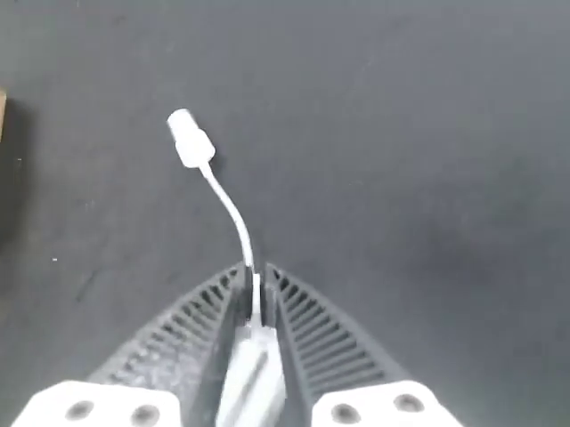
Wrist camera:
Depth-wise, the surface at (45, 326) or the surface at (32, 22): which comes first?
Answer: From the camera's viewpoint, the closer of the surface at (45, 326) and the surface at (32, 22) is the surface at (45, 326).
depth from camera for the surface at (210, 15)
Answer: The surface at (210, 15) sits 339 millimeters from the camera.
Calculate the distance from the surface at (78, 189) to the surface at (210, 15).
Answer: distance from the surface at (78, 189) to the surface at (210, 15) is roughly 178 millimeters
